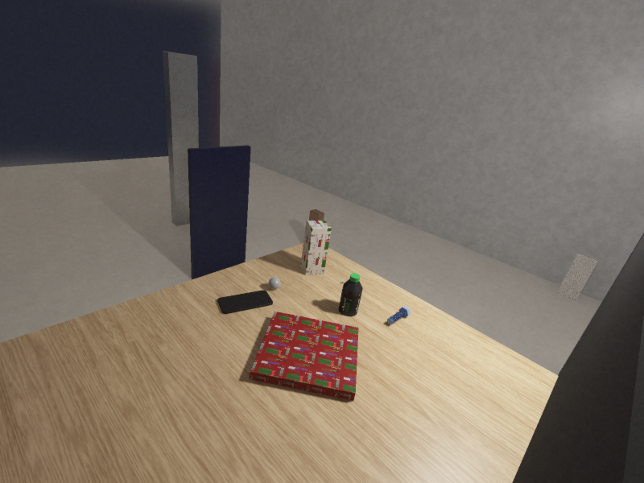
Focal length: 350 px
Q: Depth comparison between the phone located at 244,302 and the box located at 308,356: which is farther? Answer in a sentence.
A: Between the phone located at 244,302 and the box located at 308,356, the more distant from the lens is the phone.
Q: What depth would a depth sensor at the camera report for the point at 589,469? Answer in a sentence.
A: In this image, the depth of the point at 589,469 is roughly 25.9 cm.
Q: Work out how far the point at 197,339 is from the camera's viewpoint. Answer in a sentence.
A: The distance between the lens and the point at 197,339 is 90.2 cm.
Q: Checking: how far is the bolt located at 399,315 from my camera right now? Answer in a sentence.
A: The distance from the camera to the bolt located at 399,315 is 107.8 cm.
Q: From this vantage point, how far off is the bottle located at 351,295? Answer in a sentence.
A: In this image, the depth of the bottle located at 351,295 is roughly 104.0 cm.
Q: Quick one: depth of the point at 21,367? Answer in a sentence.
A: From the lens, the point at 21,367 is about 75.7 cm away.
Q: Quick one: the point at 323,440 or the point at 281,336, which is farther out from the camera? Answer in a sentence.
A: Of the point at 281,336 and the point at 323,440, the more remote from the camera is the point at 281,336.
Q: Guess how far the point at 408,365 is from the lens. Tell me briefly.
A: The point at 408,365 sits 92.3 cm from the camera.
